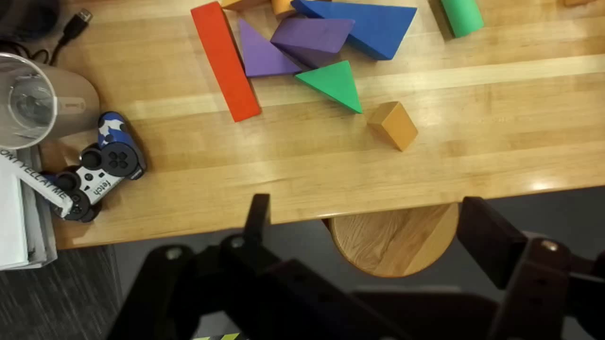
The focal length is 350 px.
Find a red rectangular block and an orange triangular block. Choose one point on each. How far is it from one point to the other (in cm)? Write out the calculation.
Red rectangular block: at (226, 61), depth ≈ 44.3 cm
Orange triangular block: at (398, 126), depth ≈ 46.6 cm
Offset in the image plane ≈ 24.1 cm
Depth offset = 46.6 - 44.3 = 2.3 cm
Straight-line distance = √(offset in the image plane² + depth offset²) = √(24.1² + 2.3²) = 24.2 cm
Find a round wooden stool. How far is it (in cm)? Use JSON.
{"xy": [397, 240], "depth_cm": 88.5}
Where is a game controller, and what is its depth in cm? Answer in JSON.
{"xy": [94, 177], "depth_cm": 45.3}
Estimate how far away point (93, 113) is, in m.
0.449
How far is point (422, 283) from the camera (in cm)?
167.6
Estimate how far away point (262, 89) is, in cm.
48.6
